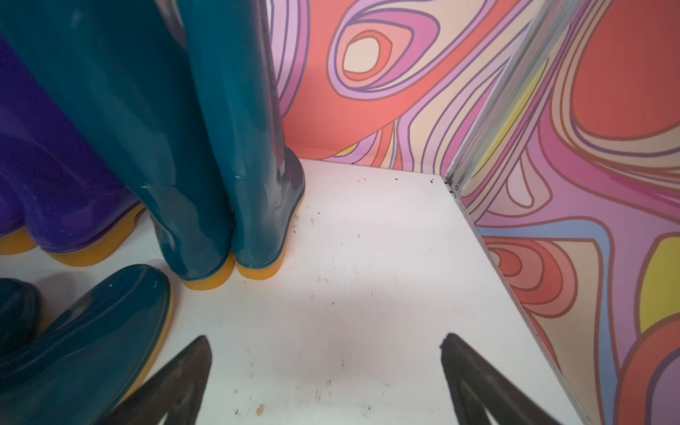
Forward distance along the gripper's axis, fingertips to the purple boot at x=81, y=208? 15.2 cm.
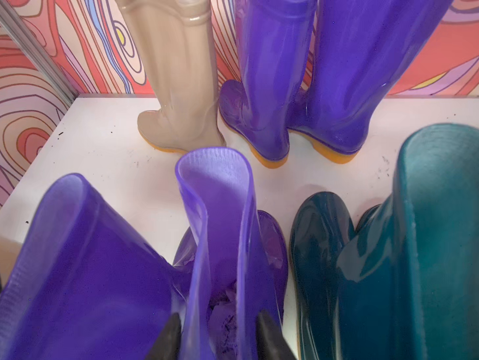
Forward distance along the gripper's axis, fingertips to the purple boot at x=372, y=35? 25.3 cm.
